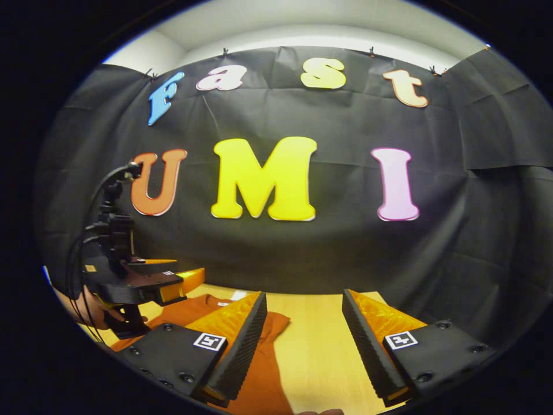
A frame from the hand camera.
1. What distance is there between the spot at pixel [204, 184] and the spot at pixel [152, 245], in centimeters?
41.1 centimeters.
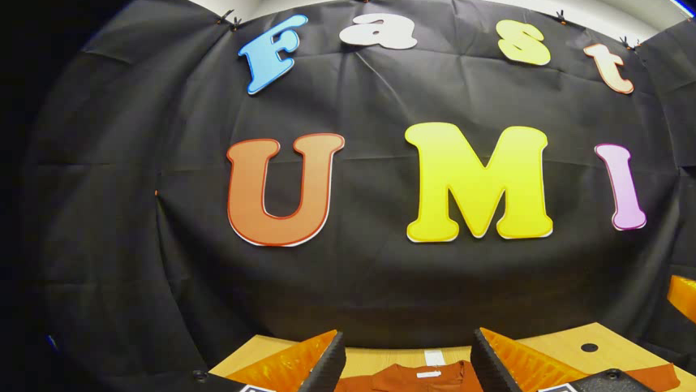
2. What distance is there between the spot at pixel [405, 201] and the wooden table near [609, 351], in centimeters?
72.3 centimeters.
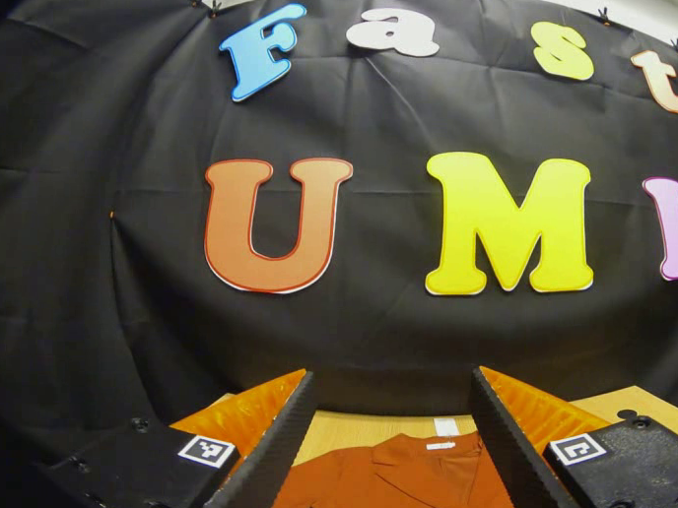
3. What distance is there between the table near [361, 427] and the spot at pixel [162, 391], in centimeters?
54.6 centimeters.
